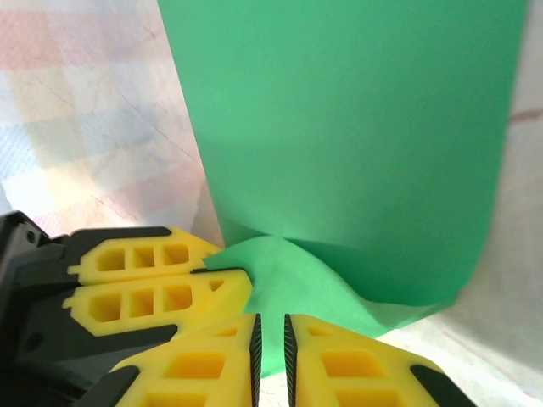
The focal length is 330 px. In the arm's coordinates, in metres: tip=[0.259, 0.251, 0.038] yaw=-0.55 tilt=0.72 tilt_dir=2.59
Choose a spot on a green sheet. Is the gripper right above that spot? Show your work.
Green sheet: pixel (293, 283)
Spot straight below the gripper: (326, 281)
Error right in the picture ≈ -0.015 m
Error up in the picture ≈ -0.009 m
Picture right, in the arm's axes = (cos(yaw), sin(yaw)) = (cos(-0.55), sin(-0.55)) = (0.853, -0.523)
Picture up, in the arm's axes = (-sin(yaw), cos(yaw)) = (0.523, 0.853)
Move = error right × picture right + error up × picture up = -0.015 × (0.853, -0.523) + (-0.009) × (0.523, 0.853) = (-0.018, 0.000) m
Target = tip + move = (0.259, 0.251) + (-0.018, 0.000) = (0.241, 0.251) m
Length of the move = √((-0.018)² + 0.000²) = 0.018 m
Lined up (within 0.02 m)? 0.018 < 0.02, so yes
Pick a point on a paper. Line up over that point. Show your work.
Paper: pixel (349, 118)
Spot straight below the gripper: (326, 281)
Error right in the picture ≈ 0.002 m
Error up in the picture ≈ 0.054 m
Picture right, in the arm's axes = (cos(yaw), sin(yaw)) = (cos(-0.55), sin(-0.55)) = (0.853, -0.523)
Picture up, in the arm's axes = (-sin(yaw), cos(yaw)) = (0.523, 0.853)
Move = error right × picture right + error up × picture up = 0.002 × (0.853, -0.523) + 0.054 × (0.523, 0.853) = (0.030, 0.045) m
Target = tip + move = (0.259, 0.251) + (0.030, 0.045) = (0.289, 0.296) m
Length of the move = √(0.030² + 0.045²) = 0.054 m
Lined up before moving (within 0.02 m)? 0.054 ≥ 0.02, so no
